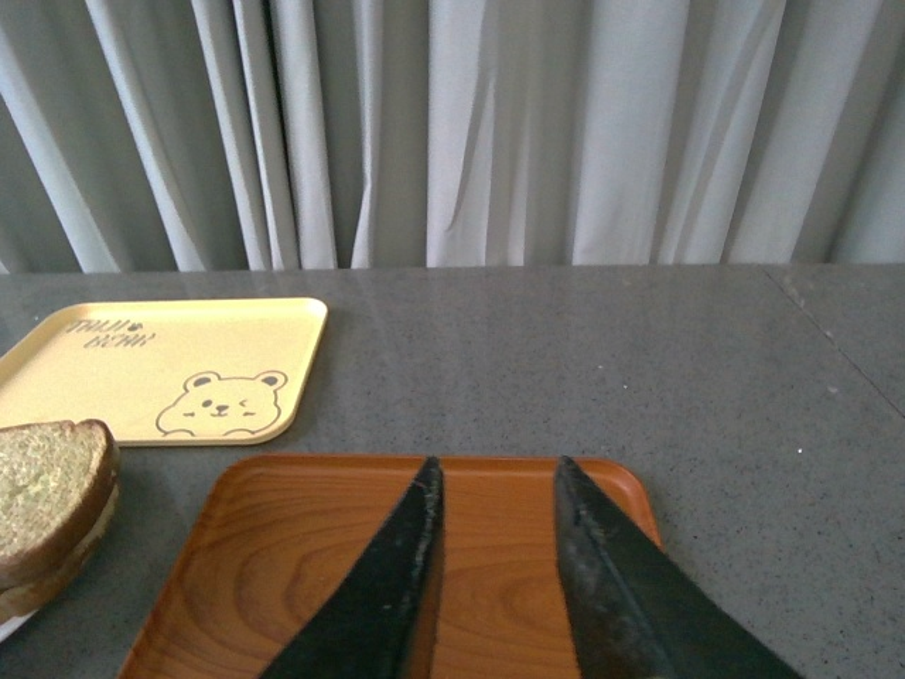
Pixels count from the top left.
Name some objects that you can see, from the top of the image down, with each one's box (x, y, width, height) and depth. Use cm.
- gray curtain: [0, 0, 905, 272], 61.9 cm
- yellow tray: [0, 298, 327, 148], 53.6 cm
- sandwich: [0, 420, 119, 205], 31.6 cm
- brown wooden tray: [120, 455, 539, 224], 37.4 cm

